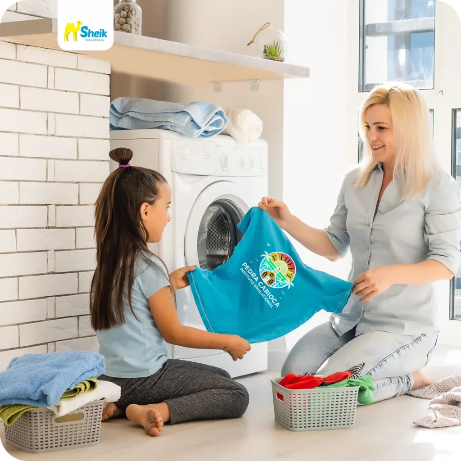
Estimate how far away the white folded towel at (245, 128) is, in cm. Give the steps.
Edges: (222, 131), (262, 131)
True size ≈ 16.1 cm
Size in the image = 262 − 222 = 40 px
Focal length ≈ 710 px
Distance = focal length × true size ÷ size in the image = 710 × 16.1 ÷ 40 = 285.8 cm
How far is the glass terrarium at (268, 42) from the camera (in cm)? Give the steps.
Edges: (253, 36), (284, 61)
True size ≈ 17.2 cm
Size in the image = √((284 − 253)² + (61 − 36)²) = 40 px
Distance = focal length × true size ÷ size in the image = 710 × 17.2 ÷ 40 = 305.3 cm
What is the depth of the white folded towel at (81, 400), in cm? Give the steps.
Edges: (47, 407), (120, 387)
True size ≈ 20.5 cm
Size in the image = √((120 − 47)² + (407 − 387)²) = 76 px
Distance = focal length × true size ÷ size in the image = 710 × 20.5 ÷ 76 = 191.5 cm
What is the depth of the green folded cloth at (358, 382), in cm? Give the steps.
Edges: (325, 386), (373, 379)
True size ≈ 15.3 cm
Size in the image = √((373 − 325)² + (386 − 379)²) = 49 px
Distance = focal length × true size ÷ size in the image = 710 × 15.3 ÷ 49 = 221.7 cm
